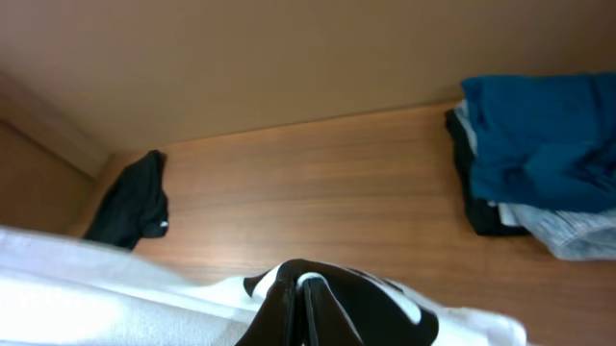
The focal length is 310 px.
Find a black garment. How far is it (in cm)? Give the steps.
Position in the image: (131, 216)
Endpoints: (119, 246), (164, 156)
Size in pixels = sqrt((164 - 119)^2 + (246 - 156)^2) = 101 px
True size ≈ 28.6 cm
Depth = focal length * true size / size in pixels = 310 * 28.6 / 101 = 87.8 cm
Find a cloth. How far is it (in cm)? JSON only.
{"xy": [542, 116], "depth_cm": 46.0}
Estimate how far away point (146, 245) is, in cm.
76.0
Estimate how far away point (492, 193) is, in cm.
47.8
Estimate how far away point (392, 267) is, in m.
0.524
